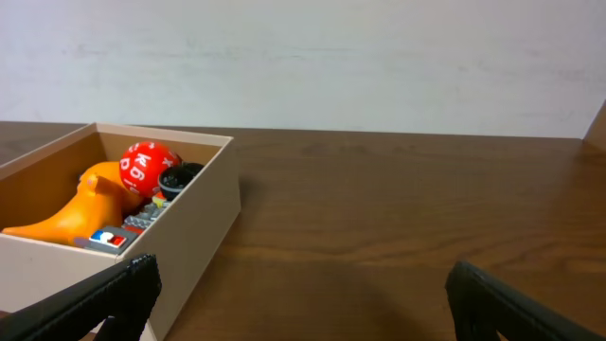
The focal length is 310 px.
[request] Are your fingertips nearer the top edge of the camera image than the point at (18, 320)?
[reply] yes
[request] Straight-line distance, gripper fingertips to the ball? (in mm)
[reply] around 276mm
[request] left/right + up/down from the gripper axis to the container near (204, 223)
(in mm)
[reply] left 93mm; down 99mm
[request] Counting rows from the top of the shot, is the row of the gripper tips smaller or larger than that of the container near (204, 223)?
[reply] larger
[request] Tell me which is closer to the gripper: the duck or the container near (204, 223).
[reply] the container
